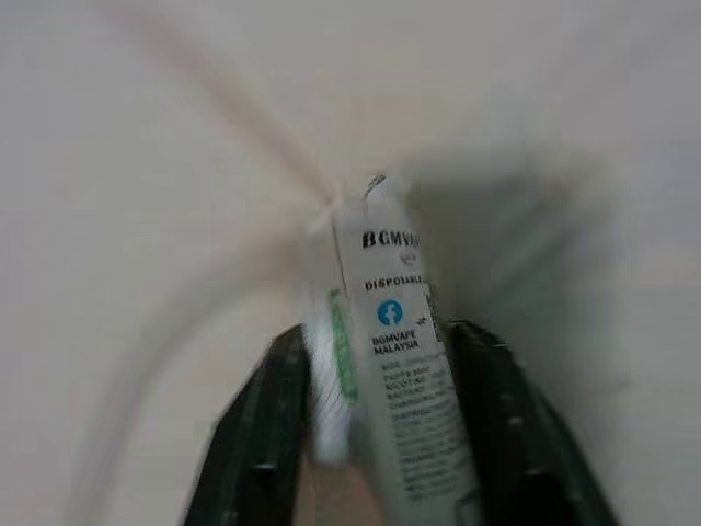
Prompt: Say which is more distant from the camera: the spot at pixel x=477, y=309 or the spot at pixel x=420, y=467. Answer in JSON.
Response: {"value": "spot at pixel x=477, y=309"}

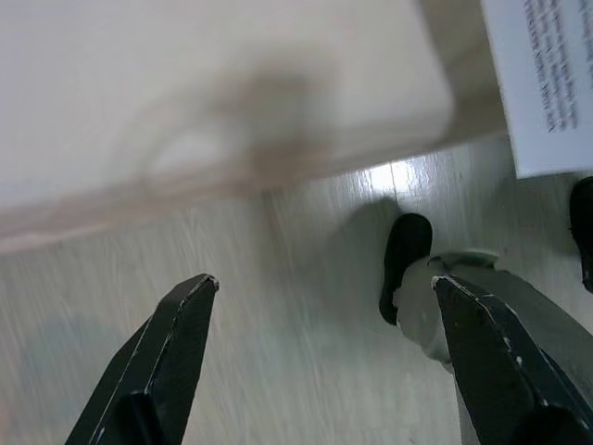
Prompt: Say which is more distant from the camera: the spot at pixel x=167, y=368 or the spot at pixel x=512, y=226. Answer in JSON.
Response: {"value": "spot at pixel x=512, y=226"}

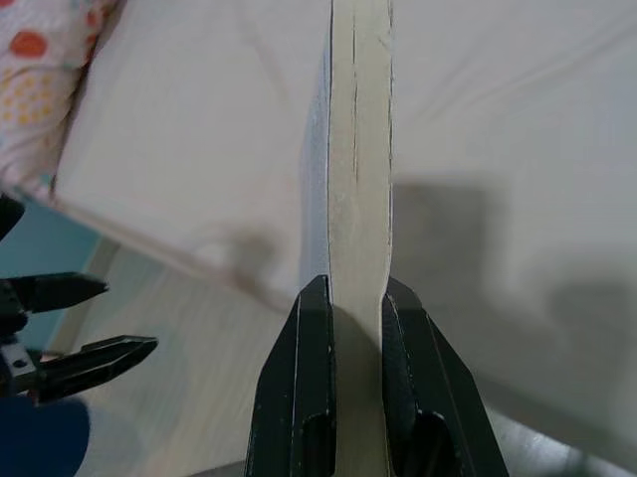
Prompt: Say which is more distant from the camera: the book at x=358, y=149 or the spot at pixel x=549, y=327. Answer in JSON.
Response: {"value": "spot at pixel x=549, y=327"}

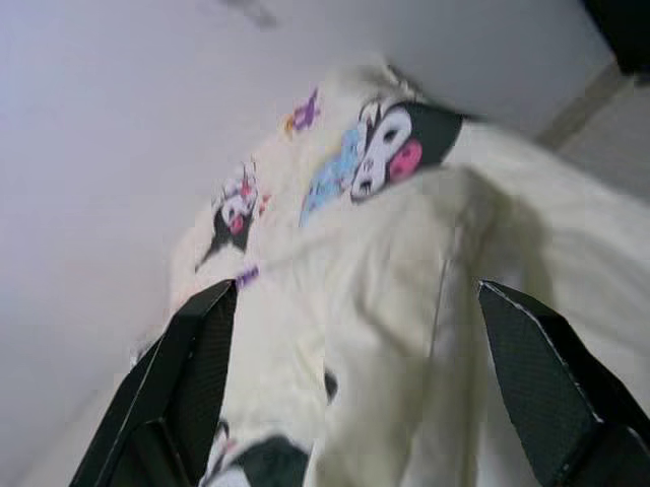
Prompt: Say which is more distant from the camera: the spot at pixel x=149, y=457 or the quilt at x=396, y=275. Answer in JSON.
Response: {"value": "quilt at x=396, y=275"}

